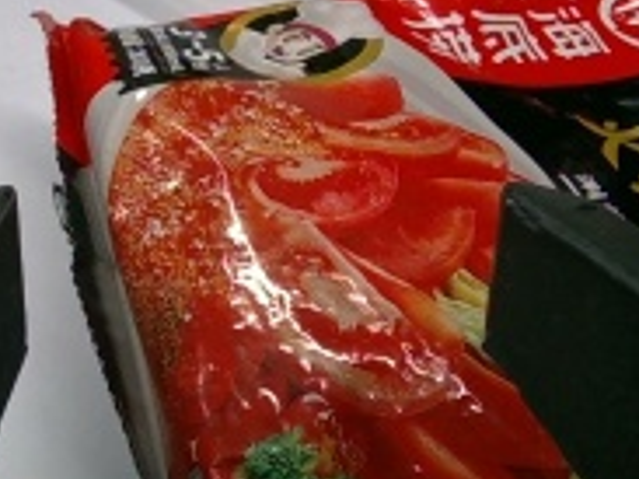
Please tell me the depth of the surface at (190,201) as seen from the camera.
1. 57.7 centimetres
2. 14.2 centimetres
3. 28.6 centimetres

2

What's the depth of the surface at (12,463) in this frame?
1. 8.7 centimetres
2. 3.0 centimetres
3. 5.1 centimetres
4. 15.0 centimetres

4

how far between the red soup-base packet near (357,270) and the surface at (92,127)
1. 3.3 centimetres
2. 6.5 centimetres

2

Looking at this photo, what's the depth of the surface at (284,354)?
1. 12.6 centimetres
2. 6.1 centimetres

1

